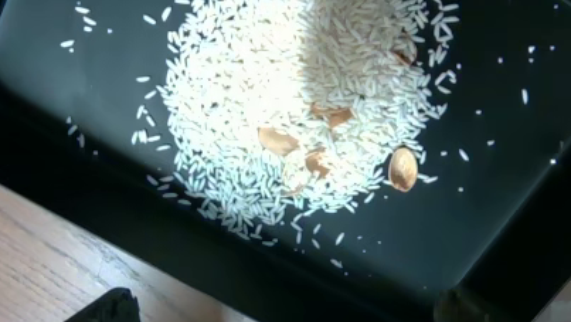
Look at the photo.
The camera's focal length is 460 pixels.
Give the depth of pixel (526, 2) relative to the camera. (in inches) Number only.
7.4
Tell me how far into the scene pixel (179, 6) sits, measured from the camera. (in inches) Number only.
7.6
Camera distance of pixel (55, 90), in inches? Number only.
8.2
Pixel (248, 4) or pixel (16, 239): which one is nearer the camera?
pixel (248, 4)
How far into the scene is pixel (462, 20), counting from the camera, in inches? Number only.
7.5
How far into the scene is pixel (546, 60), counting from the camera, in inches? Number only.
7.7
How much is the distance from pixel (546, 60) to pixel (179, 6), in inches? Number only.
6.2
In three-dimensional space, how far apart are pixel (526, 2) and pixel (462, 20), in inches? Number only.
1.1
